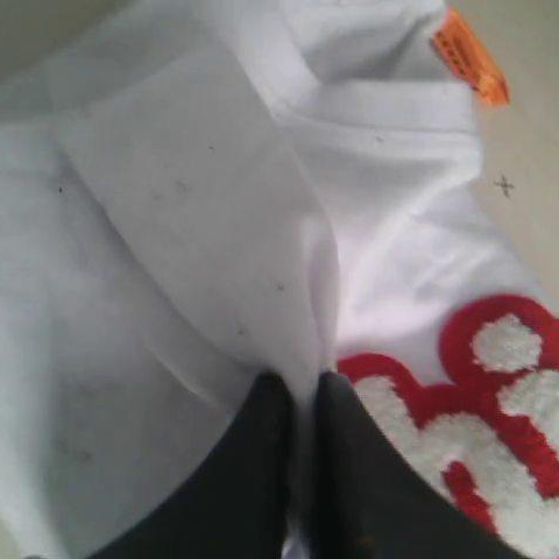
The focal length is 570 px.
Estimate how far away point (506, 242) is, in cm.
21.9
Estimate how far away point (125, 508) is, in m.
0.153
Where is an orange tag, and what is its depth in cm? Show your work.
Position in the image: (459, 46)
Endpoints: (443, 25), (502, 104)
Size in the image = √((502 - 443)² + (104 - 25)²) = 99 px
True size ≈ 4.4 cm
Distance = focal length · true size / size in the image = 570 · 4.4 / 99 = 25.3 cm
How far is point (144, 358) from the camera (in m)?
0.167
